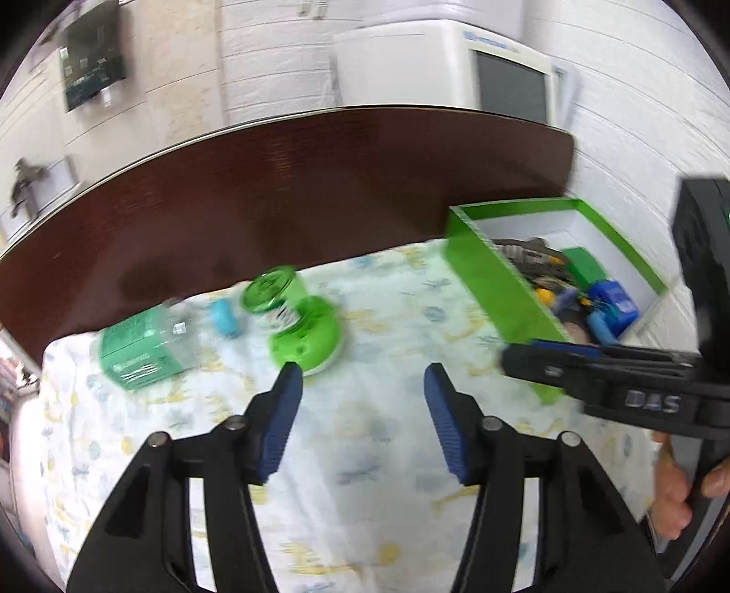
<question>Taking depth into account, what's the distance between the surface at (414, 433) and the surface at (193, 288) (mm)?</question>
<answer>About 227 millimeters.</answer>
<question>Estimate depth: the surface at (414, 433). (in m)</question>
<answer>Maybe 0.184 meters.</answer>
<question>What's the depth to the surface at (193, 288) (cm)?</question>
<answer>22.4 centimeters.</answer>
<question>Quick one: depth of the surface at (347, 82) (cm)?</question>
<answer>The surface at (347, 82) sits about 43.6 centimeters away.</answer>
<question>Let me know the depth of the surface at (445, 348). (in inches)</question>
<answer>That's 9.1 inches.</answer>
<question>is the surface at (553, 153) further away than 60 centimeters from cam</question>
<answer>No</answer>
